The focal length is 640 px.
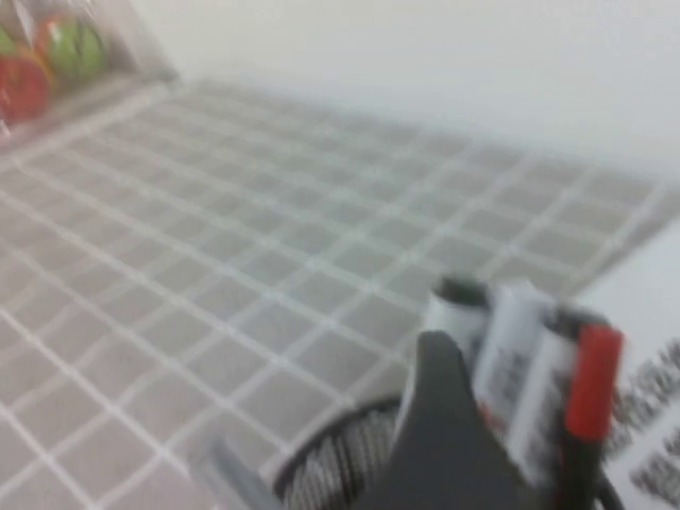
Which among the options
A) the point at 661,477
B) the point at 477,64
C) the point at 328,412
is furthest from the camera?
the point at 477,64

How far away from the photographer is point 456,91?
0.50 metres

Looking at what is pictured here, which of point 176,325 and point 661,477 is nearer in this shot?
point 661,477

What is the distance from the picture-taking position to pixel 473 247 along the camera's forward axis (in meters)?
0.42

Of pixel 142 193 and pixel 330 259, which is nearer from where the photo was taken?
pixel 330 259

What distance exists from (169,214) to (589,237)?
1.075 ft

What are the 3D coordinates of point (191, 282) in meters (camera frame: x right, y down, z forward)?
(-0.098, 0.014, 0.453)

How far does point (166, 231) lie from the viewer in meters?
0.52

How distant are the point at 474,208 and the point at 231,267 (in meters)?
0.18

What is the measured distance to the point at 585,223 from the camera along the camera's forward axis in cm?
41.6

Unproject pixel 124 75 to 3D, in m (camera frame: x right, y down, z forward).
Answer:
(-0.284, -0.256, 0.888)

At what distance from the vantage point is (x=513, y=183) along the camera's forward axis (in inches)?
18.56

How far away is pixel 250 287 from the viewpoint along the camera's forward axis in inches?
17.12

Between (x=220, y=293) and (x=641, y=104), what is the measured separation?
293 mm

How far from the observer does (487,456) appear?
7.5 cm

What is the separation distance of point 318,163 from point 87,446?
310 millimetres

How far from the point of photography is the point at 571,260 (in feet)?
1.28

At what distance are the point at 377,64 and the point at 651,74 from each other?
0.23 metres

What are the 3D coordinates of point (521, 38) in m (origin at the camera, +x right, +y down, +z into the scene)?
(0.128, -0.151, 0.437)

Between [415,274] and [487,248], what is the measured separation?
5.1cm

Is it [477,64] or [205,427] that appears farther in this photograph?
[477,64]

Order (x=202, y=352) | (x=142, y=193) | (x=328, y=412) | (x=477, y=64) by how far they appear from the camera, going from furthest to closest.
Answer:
(x=142, y=193) → (x=477, y=64) → (x=202, y=352) → (x=328, y=412)

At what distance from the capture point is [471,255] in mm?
413
